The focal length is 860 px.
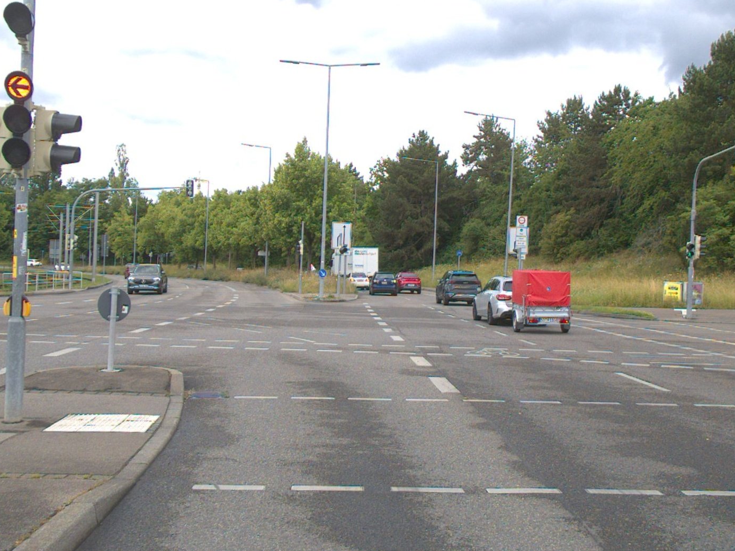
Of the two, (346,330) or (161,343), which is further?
(346,330)

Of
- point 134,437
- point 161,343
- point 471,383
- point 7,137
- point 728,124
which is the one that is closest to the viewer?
point 134,437

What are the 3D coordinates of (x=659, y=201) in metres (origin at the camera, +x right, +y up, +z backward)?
(20.76, 4.98, -60.77)

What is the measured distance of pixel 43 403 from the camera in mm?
9139

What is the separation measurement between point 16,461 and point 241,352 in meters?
8.91

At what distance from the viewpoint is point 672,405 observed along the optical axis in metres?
10.00

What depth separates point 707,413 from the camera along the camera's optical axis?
31.3 feet

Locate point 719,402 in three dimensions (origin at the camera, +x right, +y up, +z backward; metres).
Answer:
(4.26, -1.46, -10.35)

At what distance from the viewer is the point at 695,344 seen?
19.5 metres

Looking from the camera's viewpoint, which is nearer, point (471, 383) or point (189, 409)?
point (189, 409)

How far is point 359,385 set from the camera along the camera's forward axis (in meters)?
11.3

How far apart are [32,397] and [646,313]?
94.3 ft

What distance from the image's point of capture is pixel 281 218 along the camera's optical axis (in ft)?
198

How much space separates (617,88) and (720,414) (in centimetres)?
6546

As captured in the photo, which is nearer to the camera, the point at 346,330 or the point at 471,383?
the point at 471,383

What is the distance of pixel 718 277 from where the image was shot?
45129 mm

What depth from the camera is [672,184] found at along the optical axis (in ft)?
193

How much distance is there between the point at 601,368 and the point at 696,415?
4.63 m

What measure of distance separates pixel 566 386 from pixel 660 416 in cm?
249

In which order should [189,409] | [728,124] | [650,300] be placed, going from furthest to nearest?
1. [728,124]
2. [650,300]
3. [189,409]

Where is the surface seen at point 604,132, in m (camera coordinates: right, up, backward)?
(20.06, 11.58, -72.21)

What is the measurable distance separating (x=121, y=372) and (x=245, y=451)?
14.1 ft

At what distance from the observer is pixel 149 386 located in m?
10.3
